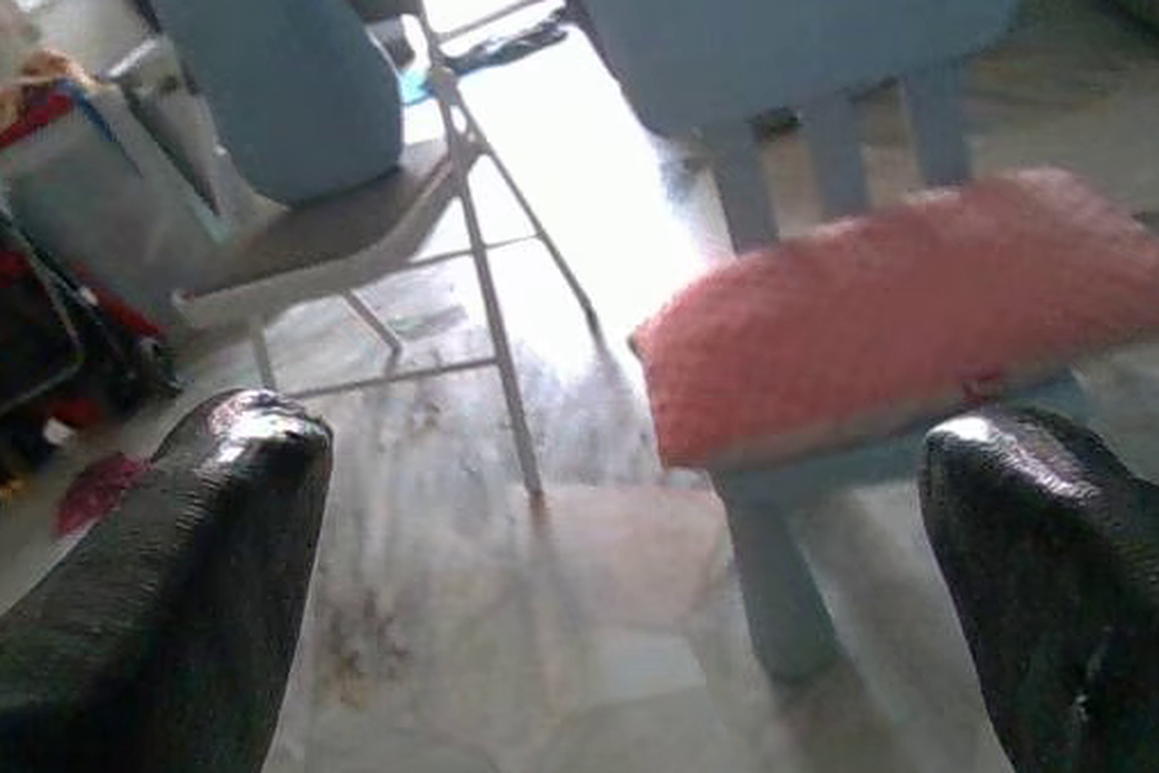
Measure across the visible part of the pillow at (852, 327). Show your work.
Real span ≈ 39.1 cm
Edges: (650, 391), (1150, 235)
Apparent span = √((1150 − 650)² + (391 − 235)²) = 524 px
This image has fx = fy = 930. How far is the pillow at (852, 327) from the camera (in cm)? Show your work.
Distance = focal length × real span ÷ apparent span = 930 × 39.1 ÷ 524 = 69.4 cm
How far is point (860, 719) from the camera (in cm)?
86.1
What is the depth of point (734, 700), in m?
0.920
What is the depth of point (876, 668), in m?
0.888
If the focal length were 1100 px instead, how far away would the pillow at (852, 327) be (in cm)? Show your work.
Distance = focal length × real span ÷ apparent span = 1100 × 39.1 ÷ 524 = 82.1 cm
